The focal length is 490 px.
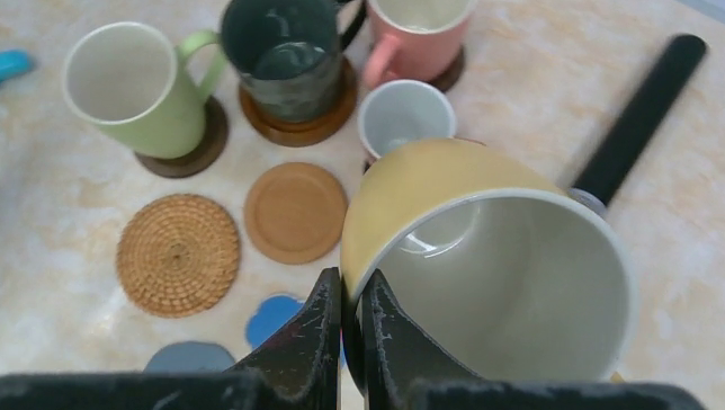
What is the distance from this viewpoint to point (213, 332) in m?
0.408

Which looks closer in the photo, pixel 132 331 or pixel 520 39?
pixel 132 331

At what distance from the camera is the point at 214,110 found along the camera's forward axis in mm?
451

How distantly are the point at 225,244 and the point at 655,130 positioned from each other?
15.02 inches

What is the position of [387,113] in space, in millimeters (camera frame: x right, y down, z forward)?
(19, -69, 366)

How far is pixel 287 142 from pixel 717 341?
1.318 feet

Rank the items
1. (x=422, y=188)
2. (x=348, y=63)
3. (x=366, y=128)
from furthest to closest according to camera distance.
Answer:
1. (x=348, y=63)
2. (x=366, y=128)
3. (x=422, y=188)

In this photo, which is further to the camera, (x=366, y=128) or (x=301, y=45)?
(x=301, y=45)

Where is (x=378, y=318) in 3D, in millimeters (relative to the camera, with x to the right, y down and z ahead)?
(3, 24, 101)

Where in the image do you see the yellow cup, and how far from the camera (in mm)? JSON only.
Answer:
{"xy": [489, 263], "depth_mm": 188}

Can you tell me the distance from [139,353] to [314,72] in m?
0.272

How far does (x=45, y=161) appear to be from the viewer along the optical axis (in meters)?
0.450

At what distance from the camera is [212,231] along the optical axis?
42.4 centimetres

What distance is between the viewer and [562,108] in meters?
0.447

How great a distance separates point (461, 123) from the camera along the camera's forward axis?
0.447 m

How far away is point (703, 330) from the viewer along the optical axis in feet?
1.298

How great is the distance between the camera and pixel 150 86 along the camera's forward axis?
42.4 cm

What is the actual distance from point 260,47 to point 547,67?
0.870ft
